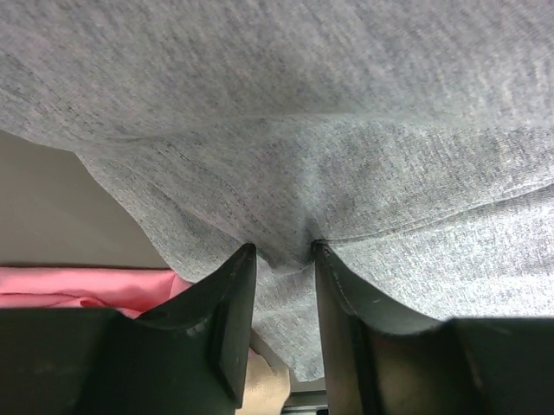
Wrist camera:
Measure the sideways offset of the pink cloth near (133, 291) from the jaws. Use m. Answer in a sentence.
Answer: Laterally, the pink cloth near (133, 291) lies away from the gripper tips by 0.080 m to the left.
